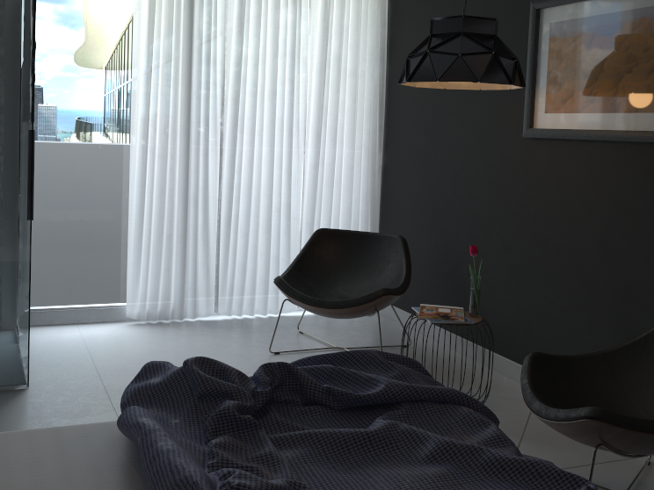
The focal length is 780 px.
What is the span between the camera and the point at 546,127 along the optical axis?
4069 millimetres

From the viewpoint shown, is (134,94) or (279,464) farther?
(134,94)

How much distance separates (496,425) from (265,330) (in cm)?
316

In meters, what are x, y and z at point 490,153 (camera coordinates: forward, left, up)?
(4.52, -0.95, 0.53)

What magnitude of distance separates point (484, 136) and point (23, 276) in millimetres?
2660

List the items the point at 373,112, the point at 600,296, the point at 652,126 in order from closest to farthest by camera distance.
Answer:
the point at 652,126, the point at 600,296, the point at 373,112

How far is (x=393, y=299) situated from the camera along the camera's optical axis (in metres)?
4.45

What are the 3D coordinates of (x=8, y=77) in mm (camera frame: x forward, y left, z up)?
(3554, 1502, 787)

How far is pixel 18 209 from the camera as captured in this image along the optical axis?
12.0 ft

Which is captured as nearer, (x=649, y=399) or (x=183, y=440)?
(x=183, y=440)

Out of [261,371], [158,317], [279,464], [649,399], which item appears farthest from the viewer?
[158,317]

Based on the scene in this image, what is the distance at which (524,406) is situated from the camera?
157 inches

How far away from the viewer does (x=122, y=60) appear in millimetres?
4953

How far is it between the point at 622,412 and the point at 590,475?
51 cm

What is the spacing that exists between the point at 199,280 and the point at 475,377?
1.97 m

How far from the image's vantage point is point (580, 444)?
353 cm

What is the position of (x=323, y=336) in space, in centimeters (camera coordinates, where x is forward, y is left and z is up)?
(506, 2, -59)

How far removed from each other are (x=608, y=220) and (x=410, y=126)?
1913mm

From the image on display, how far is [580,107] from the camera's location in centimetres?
383

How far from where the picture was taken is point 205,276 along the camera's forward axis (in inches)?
207

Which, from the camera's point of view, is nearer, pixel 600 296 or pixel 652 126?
pixel 652 126

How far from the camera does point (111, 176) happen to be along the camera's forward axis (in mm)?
5042

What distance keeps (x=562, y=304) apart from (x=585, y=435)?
1.41m
